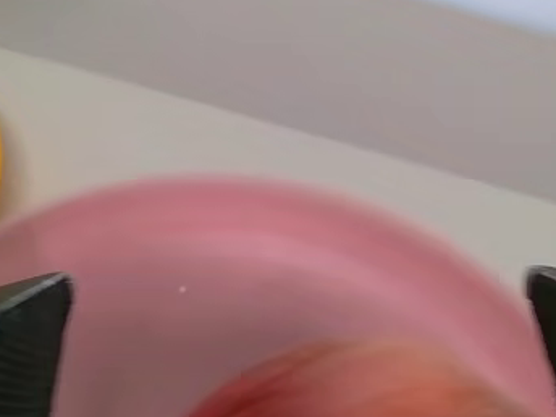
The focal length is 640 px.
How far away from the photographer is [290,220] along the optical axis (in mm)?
211

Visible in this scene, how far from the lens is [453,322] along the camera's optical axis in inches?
7.50

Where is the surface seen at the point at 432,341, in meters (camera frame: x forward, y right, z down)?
(0.188, 0.045, 0.039)

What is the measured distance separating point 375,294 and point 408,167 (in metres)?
0.098

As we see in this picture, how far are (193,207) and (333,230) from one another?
1.82 inches

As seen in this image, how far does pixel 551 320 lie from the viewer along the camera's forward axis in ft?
0.313

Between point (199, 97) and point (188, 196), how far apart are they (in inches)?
3.95

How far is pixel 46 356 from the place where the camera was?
3.33 inches

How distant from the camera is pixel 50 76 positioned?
278 millimetres

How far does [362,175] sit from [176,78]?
10.1 cm

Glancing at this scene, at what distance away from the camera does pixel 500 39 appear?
16.82 inches

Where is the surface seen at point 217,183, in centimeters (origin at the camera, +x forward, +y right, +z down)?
(21.0, -2.0, -0.8)

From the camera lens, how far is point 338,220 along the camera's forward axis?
0.694ft

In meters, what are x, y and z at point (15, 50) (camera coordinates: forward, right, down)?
(0.290, -0.120, -0.072)

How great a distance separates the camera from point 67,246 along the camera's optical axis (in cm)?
18.4

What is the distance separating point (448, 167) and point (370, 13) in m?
0.162

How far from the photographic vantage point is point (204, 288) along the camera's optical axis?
19.1 cm
